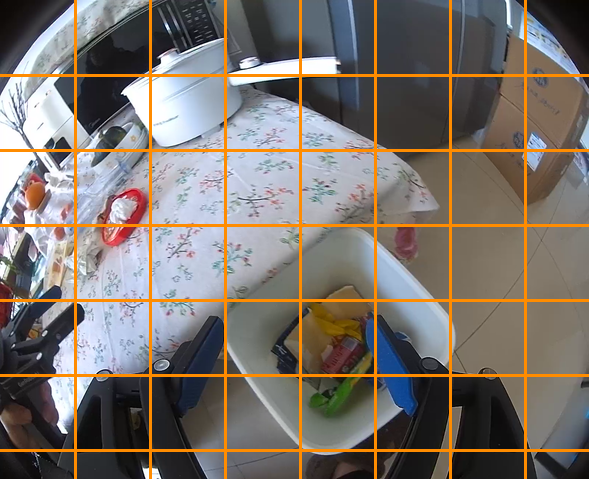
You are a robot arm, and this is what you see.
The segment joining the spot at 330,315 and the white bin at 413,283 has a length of 20.7 cm.
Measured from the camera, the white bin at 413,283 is 24.2 cm away.
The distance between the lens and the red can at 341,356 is 38.4 cm.
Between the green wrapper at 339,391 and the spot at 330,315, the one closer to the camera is the green wrapper at 339,391.
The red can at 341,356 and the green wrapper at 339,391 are 9.8 cm apart.
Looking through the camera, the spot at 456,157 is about 64.7 cm away.
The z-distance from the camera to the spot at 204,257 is 24.6 cm.
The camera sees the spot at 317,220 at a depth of 23.8 cm.
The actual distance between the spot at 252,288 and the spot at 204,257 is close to 7.1 cm.
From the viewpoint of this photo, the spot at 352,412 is 26.8 cm away.
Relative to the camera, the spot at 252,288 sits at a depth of 22.9 cm.
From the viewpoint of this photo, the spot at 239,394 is 45.1 cm away.
